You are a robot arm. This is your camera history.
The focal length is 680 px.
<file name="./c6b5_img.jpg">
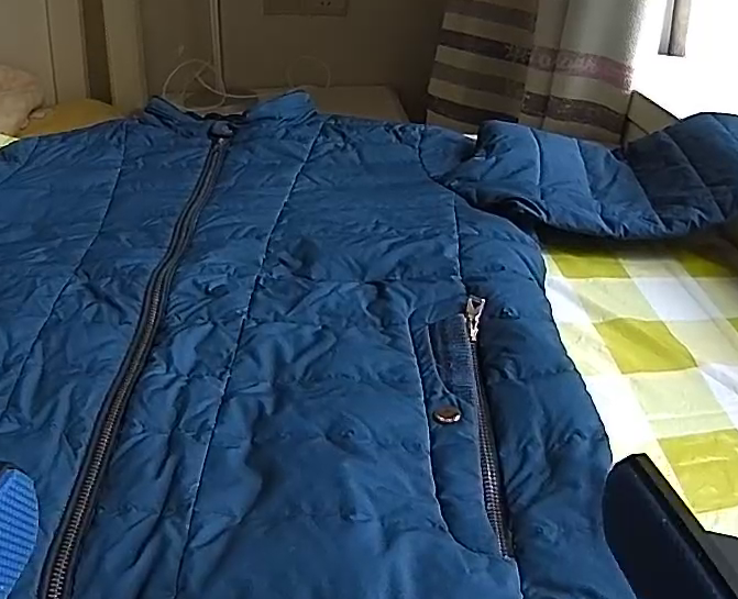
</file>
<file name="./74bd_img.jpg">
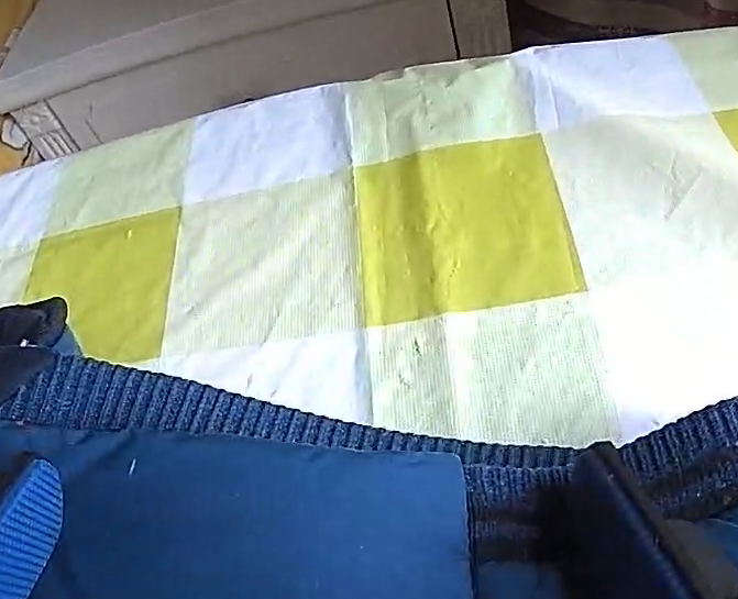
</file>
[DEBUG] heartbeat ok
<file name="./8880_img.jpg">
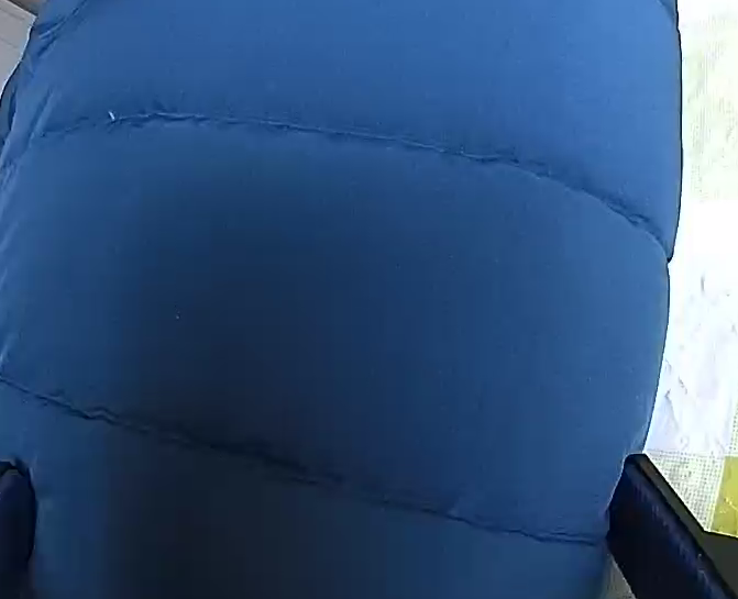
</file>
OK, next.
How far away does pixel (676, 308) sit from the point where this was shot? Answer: Approximately 142 mm
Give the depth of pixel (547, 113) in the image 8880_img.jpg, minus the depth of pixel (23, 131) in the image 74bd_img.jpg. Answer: -520 mm
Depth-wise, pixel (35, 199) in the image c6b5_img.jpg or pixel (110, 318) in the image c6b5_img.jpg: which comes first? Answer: Pixel (110, 318) in the image c6b5_img.jpg
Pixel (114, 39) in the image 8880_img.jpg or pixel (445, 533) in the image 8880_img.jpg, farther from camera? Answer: Pixel (114, 39) in the image 8880_img.jpg
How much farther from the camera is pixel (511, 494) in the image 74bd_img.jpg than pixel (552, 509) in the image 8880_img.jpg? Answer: 24 mm
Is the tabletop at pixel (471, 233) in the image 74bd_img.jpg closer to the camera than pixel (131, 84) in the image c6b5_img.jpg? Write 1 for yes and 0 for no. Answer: 1
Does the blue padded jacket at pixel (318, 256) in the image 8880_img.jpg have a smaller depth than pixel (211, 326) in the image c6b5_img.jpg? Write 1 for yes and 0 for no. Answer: 1
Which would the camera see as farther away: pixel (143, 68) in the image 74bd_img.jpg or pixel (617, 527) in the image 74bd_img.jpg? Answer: Pixel (143, 68) in the image 74bd_img.jpg
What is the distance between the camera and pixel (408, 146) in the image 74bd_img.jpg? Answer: Approximately 200 mm
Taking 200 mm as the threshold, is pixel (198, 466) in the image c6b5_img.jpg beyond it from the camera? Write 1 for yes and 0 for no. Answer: 1
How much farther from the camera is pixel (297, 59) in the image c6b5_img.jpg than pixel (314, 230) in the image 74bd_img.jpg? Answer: 1192 mm
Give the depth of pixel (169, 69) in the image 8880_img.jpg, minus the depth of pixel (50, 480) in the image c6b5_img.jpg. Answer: -164 mm
